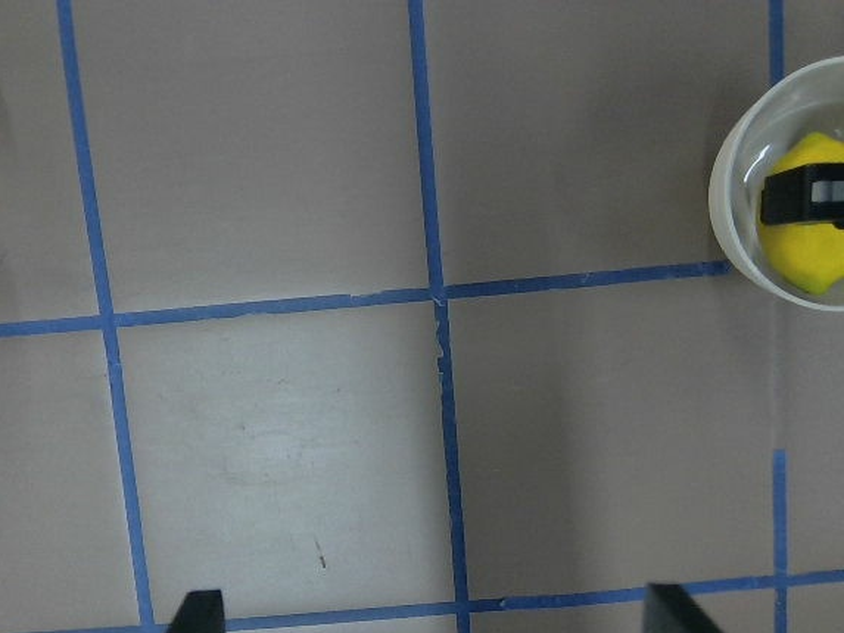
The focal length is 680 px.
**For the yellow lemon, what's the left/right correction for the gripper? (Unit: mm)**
right 257

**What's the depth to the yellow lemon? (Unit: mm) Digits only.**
431

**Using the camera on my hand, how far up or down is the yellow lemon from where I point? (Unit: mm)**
up 91

